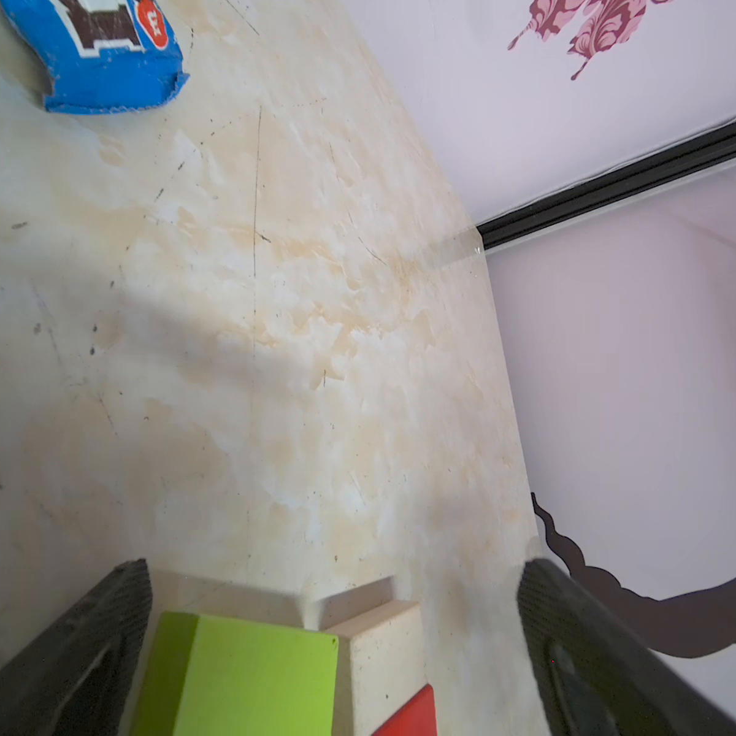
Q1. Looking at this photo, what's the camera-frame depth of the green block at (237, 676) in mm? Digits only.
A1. 98

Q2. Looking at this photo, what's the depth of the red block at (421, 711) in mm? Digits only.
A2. 164

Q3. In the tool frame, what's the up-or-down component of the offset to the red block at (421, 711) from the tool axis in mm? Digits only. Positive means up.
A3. -106

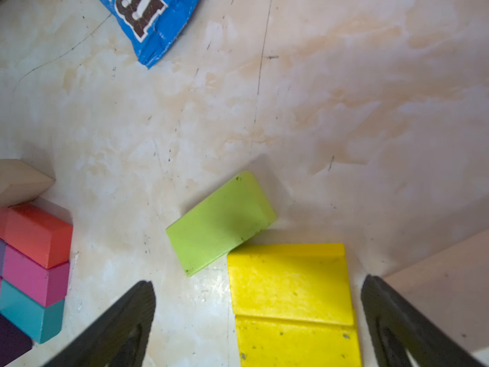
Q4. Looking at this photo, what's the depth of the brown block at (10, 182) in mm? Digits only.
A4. 174

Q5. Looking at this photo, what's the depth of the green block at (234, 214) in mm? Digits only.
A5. 125

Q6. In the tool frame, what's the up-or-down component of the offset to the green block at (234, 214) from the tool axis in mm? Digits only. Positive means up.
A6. 7

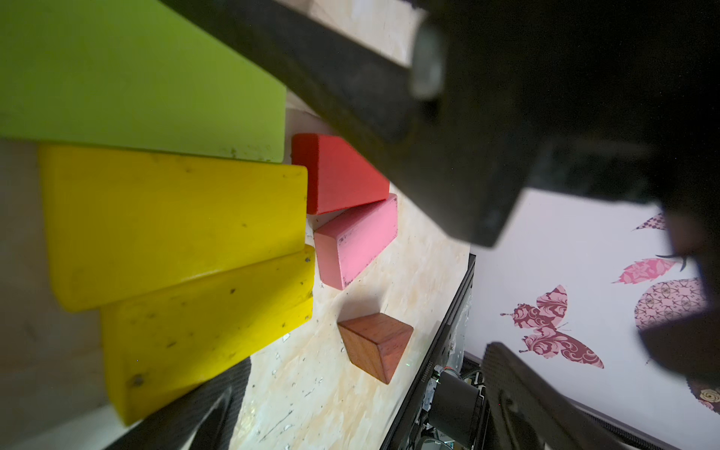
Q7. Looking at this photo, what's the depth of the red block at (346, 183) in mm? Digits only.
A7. 114

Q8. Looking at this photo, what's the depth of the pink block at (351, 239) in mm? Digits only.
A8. 124

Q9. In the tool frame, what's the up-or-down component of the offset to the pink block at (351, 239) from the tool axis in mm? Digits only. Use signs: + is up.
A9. 22

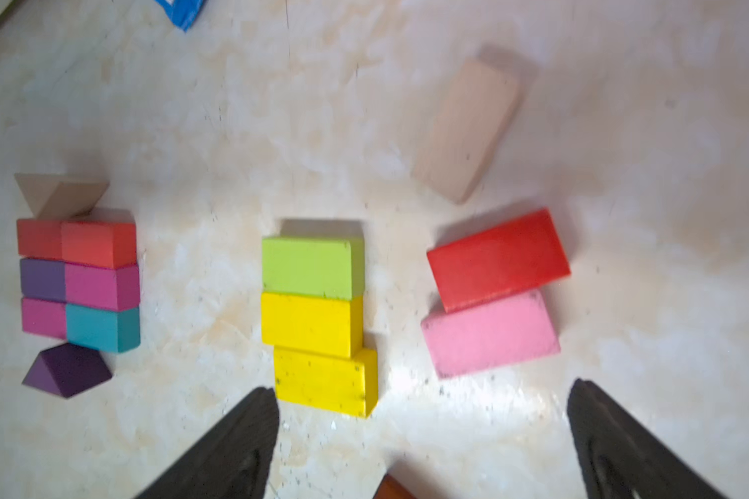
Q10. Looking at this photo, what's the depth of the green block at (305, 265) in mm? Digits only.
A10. 190

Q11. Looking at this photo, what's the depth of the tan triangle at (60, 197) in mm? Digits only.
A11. 241

